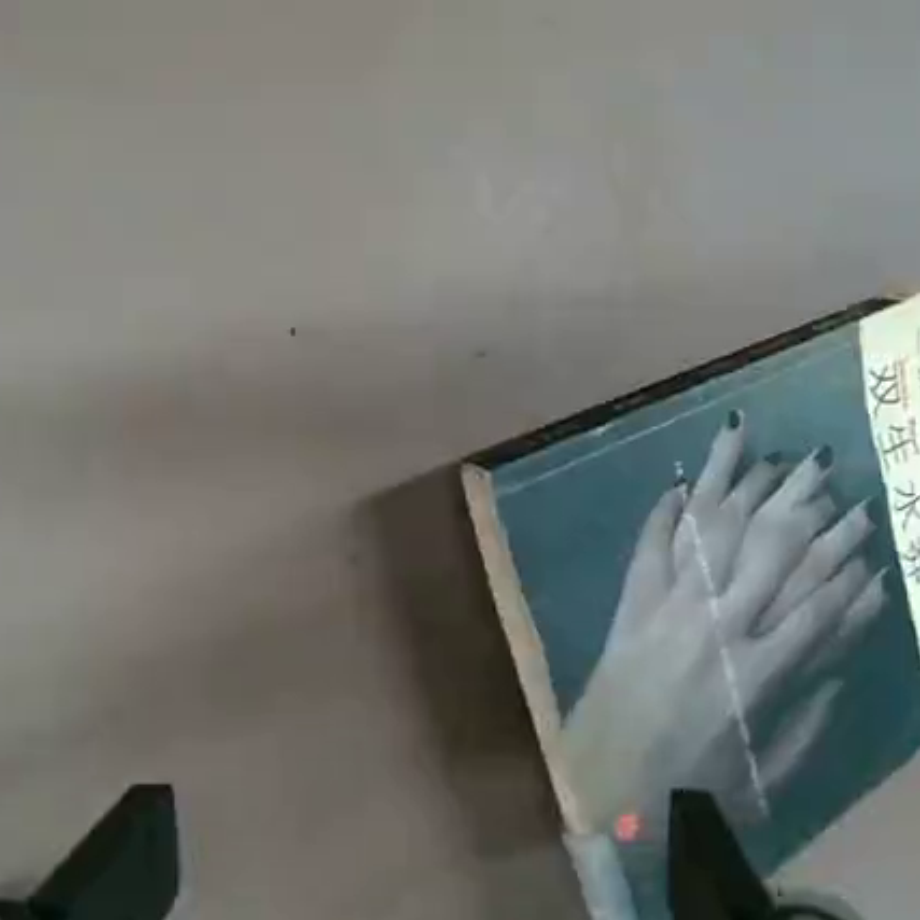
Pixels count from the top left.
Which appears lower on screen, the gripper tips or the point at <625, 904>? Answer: the point at <625, 904>
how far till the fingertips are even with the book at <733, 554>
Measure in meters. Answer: about 0.113 meters
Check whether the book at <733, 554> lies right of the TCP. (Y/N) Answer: Y
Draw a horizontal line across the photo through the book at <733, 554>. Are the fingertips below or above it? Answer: below
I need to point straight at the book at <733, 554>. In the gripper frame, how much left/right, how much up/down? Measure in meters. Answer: 0.089 meters right, then 0.029 meters up
